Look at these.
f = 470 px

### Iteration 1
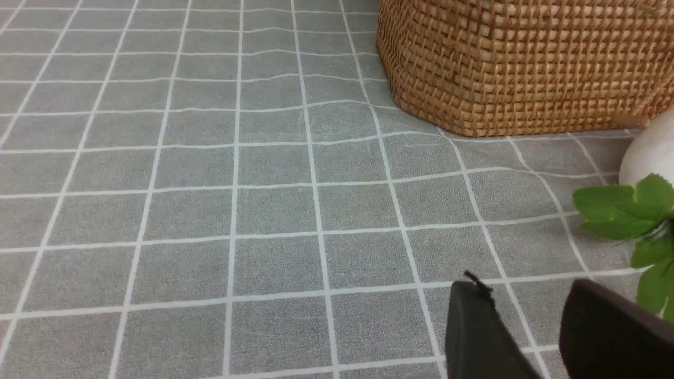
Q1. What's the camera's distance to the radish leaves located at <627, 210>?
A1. It's roughly 10.2 inches from the lens.

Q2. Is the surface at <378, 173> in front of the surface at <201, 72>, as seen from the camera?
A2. yes


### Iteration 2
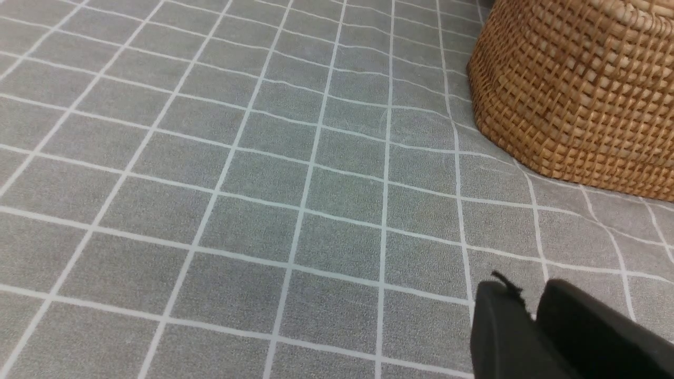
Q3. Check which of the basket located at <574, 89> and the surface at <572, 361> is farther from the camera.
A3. Farther: the basket located at <574, 89>

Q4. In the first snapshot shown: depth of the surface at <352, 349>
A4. Looks like 9.2 inches.

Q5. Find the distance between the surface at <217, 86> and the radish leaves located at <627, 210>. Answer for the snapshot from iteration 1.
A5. Approximately 11.8 inches.

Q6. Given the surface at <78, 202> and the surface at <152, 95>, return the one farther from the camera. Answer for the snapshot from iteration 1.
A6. The surface at <152, 95> is more distant.

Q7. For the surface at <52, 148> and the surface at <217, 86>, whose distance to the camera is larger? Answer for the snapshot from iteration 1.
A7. The more distant is the surface at <217, 86>.

